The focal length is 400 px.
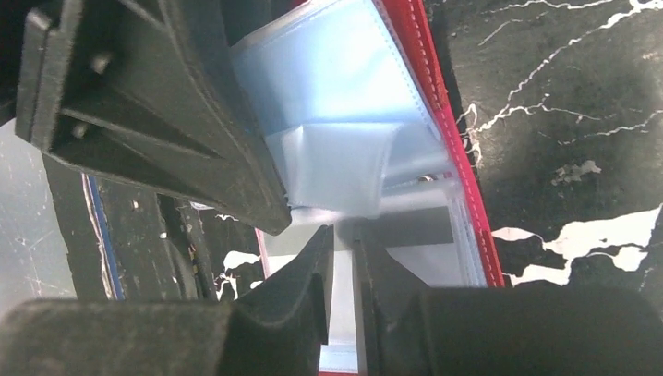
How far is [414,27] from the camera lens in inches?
5.27

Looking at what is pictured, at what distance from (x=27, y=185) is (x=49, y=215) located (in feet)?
0.12

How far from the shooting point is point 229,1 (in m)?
0.12

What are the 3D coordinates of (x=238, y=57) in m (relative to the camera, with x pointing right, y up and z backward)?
(-0.031, 0.044, -0.136)

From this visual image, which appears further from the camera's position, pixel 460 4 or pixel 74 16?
pixel 460 4

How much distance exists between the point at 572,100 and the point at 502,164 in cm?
2.8

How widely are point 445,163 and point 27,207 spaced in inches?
13.51

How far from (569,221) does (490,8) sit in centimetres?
7.1

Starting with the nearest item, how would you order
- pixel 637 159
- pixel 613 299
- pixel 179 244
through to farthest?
pixel 613 299, pixel 637 159, pixel 179 244

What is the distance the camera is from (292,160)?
0.14 meters

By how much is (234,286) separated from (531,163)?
154 mm

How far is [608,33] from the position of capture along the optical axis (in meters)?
0.11

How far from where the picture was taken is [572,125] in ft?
0.38

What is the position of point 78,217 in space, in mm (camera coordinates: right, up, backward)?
(-175, -20, -284)

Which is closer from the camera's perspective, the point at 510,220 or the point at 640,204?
the point at 640,204

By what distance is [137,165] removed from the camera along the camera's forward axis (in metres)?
0.13

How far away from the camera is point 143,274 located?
0.26 m

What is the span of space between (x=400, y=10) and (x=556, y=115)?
0.203 ft

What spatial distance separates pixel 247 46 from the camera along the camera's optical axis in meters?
0.13

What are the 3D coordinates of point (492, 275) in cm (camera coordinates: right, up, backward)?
(5.5, -3.0, -13.6)

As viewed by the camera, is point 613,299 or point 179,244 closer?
point 613,299

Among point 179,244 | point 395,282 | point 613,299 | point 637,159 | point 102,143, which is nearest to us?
point 613,299

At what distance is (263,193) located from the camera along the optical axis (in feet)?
0.44
